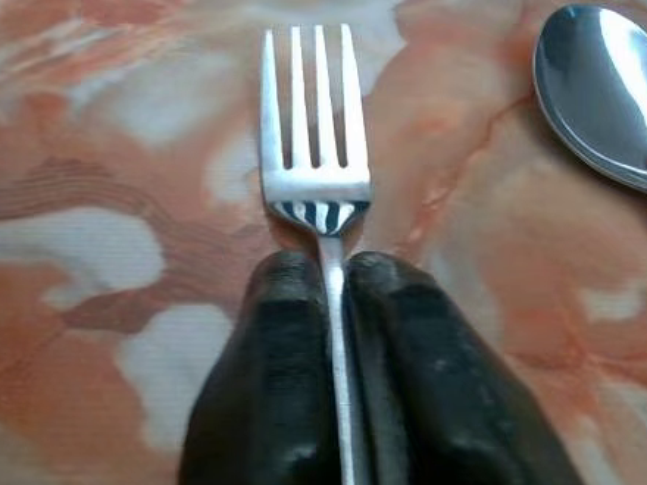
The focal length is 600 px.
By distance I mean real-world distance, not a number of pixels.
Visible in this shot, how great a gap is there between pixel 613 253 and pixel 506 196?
0.082 feet

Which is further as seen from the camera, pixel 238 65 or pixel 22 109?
pixel 238 65

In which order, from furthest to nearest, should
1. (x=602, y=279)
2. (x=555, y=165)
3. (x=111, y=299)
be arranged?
(x=555, y=165), (x=602, y=279), (x=111, y=299)

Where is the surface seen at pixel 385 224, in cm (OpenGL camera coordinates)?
(1.3, 0.4, -12.8)

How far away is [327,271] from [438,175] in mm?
40

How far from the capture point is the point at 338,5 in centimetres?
18.9

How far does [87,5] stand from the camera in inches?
6.71

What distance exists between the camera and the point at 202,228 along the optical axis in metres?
0.119

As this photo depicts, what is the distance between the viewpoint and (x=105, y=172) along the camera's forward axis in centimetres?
12.6

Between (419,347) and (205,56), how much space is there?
0.118 m

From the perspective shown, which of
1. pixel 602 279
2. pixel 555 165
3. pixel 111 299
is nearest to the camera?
pixel 111 299

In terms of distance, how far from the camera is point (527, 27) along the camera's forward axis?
0.642ft

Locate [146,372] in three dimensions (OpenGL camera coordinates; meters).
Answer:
(-0.030, -0.022, -0.098)

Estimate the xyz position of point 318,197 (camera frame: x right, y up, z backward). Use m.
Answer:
(-0.001, 0.010, -0.129)

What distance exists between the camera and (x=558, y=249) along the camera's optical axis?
0.131 metres

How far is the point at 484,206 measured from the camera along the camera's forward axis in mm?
136

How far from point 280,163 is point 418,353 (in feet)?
0.238

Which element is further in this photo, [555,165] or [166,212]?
[555,165]

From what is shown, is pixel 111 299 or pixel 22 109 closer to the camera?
pixel 111 299

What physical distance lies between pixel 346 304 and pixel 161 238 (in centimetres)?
4.0

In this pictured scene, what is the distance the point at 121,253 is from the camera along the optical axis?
113 mm

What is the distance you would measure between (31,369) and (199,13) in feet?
0.396

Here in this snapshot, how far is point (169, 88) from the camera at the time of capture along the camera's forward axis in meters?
0.148
